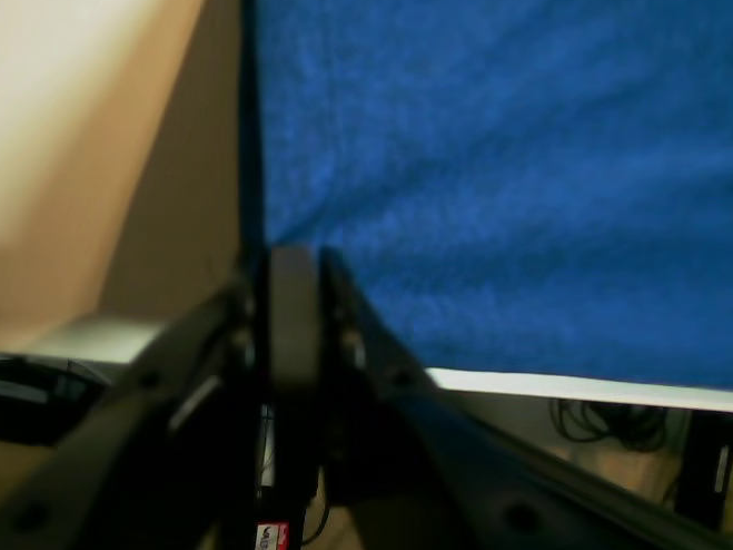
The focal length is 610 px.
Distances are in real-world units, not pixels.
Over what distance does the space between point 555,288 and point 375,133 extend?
77 millimetres

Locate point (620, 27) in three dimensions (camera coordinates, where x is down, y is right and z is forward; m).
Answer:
(-0.079, 0.080, 0.212)

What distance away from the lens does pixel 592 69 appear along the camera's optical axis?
0.676ft

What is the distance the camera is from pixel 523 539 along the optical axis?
6.1cm

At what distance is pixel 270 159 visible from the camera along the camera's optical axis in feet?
0.548

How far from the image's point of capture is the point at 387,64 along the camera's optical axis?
0.176m

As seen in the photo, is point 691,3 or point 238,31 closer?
point 238,31

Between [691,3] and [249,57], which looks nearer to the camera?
[249,57]

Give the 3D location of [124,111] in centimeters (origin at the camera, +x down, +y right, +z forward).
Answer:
(-4.3, -6.4, 15.5)

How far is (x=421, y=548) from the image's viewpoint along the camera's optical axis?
7.4 cm

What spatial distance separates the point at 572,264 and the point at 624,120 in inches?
1.97

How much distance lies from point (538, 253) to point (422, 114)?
0.057 meters

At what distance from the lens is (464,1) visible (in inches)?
7.54

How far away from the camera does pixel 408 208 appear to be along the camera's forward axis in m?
0.176

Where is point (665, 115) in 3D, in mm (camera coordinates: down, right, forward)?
(-52, 97, 219)

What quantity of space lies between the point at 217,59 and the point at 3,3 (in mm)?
54

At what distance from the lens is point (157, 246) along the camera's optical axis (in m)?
0.161

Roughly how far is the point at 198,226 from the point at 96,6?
61mm

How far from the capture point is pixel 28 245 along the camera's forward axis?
0.481 ft

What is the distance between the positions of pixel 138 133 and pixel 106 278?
1.56 inches
